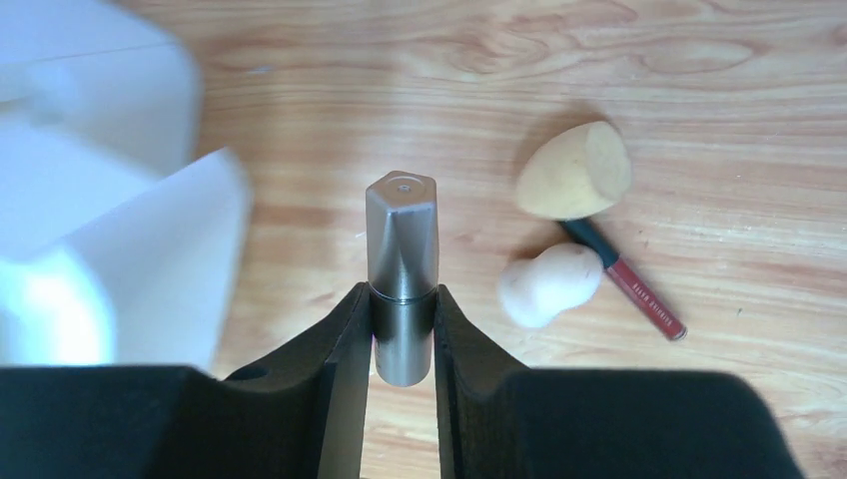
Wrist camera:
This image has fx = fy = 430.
Measure the width of the silver tube from the image. Answer in a sentence.
The real width of the silver tube is roughly 2.0 centimetres.

Estimate the distance between the camera and the silver tube. Answer in a sentence.
The distance from the camera to the silver tube is 11.3 centimetres.

How much length does the silver tube have? Answer in a sentence.
The real-world length of the silver tube comes to approximately 6.9 centimetres.

